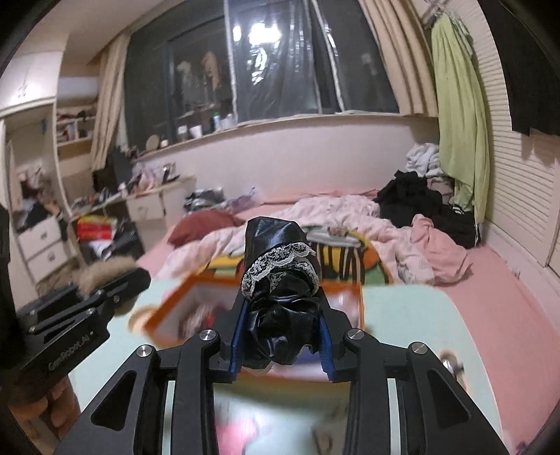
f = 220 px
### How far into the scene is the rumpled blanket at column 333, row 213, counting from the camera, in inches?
About 34.3 in.

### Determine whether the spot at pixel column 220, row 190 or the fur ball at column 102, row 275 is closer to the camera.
The fur ball at column 102, row 275.

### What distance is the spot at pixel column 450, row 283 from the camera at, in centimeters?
About 51.1 cm.

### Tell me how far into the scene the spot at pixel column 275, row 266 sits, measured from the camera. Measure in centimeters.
About 9.8 cm.

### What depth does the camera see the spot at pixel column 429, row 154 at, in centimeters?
About 99.4 cm.

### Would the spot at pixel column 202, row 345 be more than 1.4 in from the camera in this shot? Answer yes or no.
Yes.

